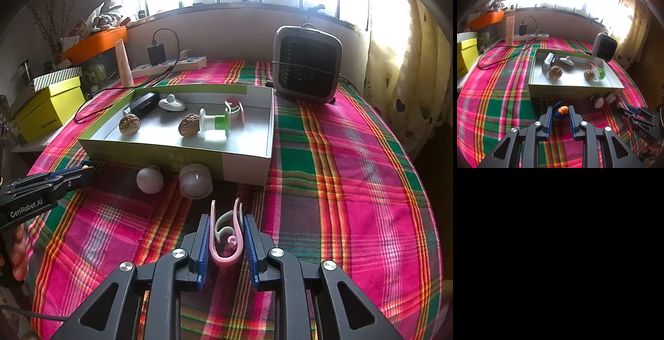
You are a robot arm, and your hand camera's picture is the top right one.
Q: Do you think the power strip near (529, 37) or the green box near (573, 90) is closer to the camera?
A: The green box.
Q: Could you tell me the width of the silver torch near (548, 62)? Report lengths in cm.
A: 2 centimeters.
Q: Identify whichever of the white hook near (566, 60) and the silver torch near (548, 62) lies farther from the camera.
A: The white hook.
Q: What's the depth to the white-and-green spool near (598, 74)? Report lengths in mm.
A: 192 millimeters.
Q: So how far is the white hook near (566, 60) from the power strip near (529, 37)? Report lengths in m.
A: 0.29 meters.
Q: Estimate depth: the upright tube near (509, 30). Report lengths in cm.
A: 22 centimeters.
